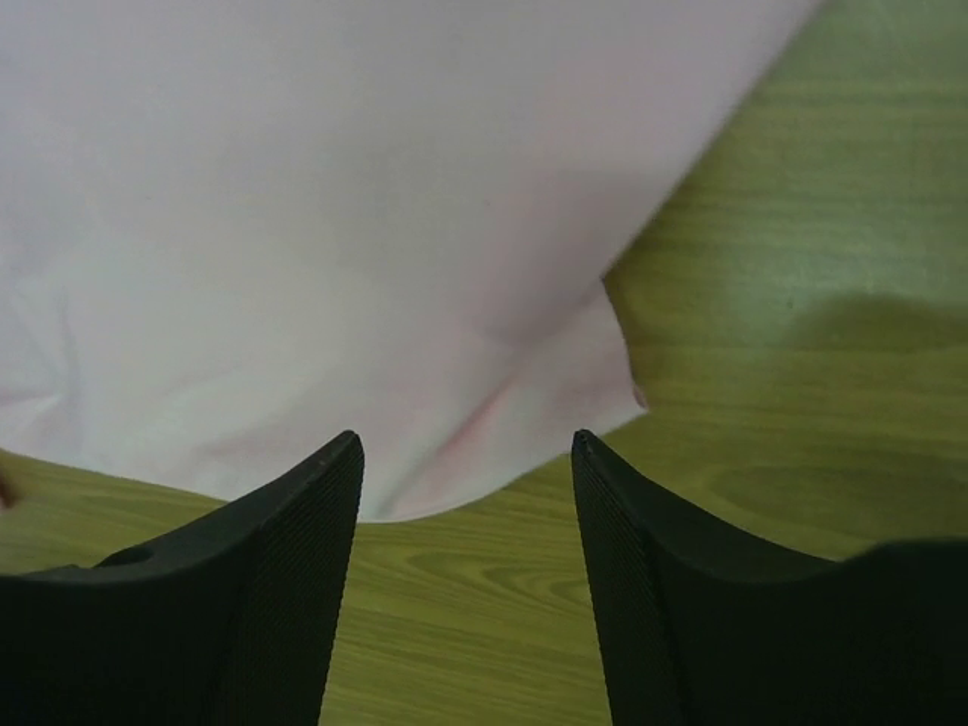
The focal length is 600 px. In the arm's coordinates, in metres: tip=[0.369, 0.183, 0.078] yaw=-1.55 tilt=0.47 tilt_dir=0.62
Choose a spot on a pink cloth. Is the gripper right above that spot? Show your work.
Pink cloth: pixel (297, 223)
Going straight down, the gripper lands at: (518, 344)
Error right in the image ≈ -0.076 m
Error up in the image ≈ 0.038 m
Image right, in the arm's axes = (cos(yaw), sin(yaw)) = (cos(-1.55), sin(-1.55)) = (0.021, -1.000)
Image up, in the arm's axes = (-sin(yaw), cos(yaw)) = (1.000, 0.021)
Move = error right × image right + error up × image up = -0.076 × (0.021, -1.000) + 0.038 × (1.000, 0.021) = (0.036, 0.077) m
Goal = tip + move = (0.369, 0.183) + (0.036, 0.077) = (0.405, 0.260) m
Length of the move = √(0.036² + 0.077²) = 0.085 m
Lined up (within 0.02 m)? 0.085 ≥ 0.02, so no
